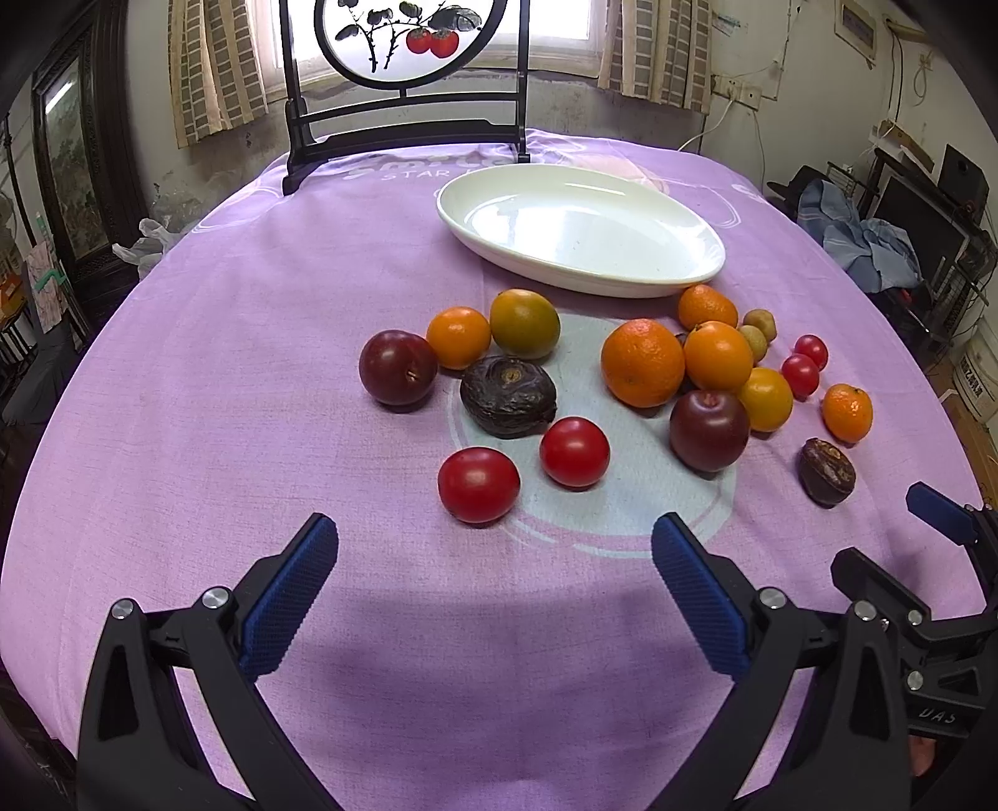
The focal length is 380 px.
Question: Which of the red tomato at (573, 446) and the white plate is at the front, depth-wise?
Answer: red tomato

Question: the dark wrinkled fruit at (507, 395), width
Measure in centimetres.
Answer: 4

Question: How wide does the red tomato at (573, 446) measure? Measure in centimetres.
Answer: 3

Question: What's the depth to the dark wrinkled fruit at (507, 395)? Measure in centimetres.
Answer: 18

